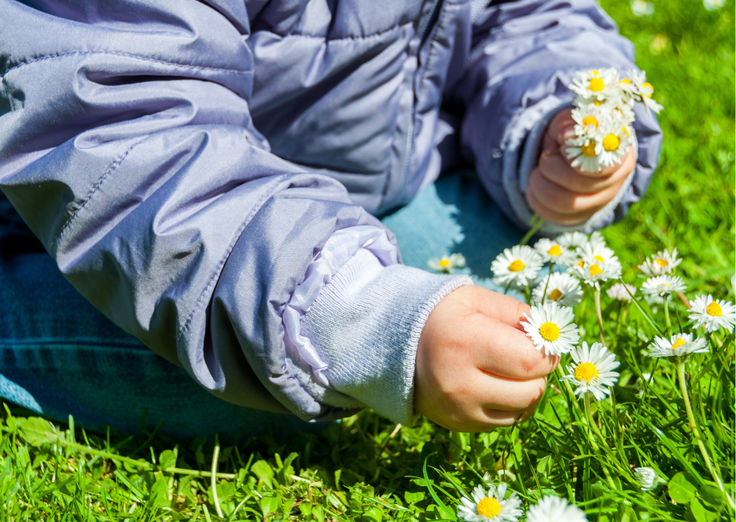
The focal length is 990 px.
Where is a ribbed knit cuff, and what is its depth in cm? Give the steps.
Location: (376, 329)
Endpoints: (362, 403), (387, 267)
Apparent span = √((387 − 362)² + (403 − 267)²) = 138 px
Real span ≈ 5.8 cm
Distance = focal length × real span ÷ apparent span = 990 × 5.8 ÷ 138 = 41.6 cm
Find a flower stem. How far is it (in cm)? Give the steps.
Location: (694, 424)
Endpoints: (678, 357), (730, 502)
Apparent span = √((730 − 678)² + (502 − 357)²) = 154 px
Real span ≈ 6.0 cm
Distance = focal length × real span ÷ apparent span = 990 × 6.0 ÷ 154 = 38.6 cm
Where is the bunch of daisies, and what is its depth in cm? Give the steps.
Location: (605, 116)
Endpoints: (583, 170), (629, 70)
Apparent span = √((629 − 583)² + (170 − 70)²) = 110 px
Real span ≈ 5.2 cm
Distance = focal length × real span ÷ apparent span = 990 × 5.2 ÷ 110 = 46.8 cm
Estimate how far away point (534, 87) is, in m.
0.55
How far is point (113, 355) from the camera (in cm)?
47.1
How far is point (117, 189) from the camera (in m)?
0.40
